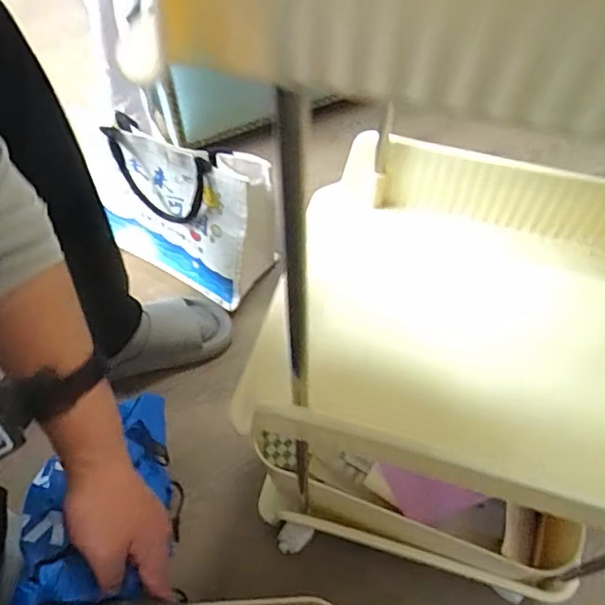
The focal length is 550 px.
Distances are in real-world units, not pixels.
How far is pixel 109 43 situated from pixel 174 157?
1.105 ft

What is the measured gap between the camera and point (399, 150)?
52.7cm

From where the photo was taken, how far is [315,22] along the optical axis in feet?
0.502

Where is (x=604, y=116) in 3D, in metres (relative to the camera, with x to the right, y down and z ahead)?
(0.083, -0.051, 0.150)

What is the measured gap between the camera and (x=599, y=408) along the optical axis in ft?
1.473

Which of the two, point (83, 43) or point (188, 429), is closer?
point (188, 429)

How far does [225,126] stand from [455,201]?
70.0 centimetres

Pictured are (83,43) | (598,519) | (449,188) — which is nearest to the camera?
(598,519)

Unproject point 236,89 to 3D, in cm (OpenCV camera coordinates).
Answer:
(-12.4, -39.9, 102.7)

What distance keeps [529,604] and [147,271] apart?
2.576 ft

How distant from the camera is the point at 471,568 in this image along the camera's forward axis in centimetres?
62.3

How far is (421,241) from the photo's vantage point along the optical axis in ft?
1.924

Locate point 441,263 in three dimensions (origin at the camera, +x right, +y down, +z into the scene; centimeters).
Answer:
(14.2, -3.9, 56.0)

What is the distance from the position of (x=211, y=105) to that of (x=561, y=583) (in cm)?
95.5

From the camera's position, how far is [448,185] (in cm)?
55.4

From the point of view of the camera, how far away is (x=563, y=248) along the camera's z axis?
55.7cm

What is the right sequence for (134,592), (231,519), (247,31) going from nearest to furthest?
(247,31) → (134,592) → (231,519)

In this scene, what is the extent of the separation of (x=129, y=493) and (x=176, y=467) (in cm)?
39.4

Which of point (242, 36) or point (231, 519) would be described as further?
point (231, 519)

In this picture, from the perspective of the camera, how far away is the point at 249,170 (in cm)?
79.9

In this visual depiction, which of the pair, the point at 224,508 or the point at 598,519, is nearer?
the point at 598,519

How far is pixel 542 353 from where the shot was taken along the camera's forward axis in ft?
1.560

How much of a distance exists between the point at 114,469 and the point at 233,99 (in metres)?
0.819
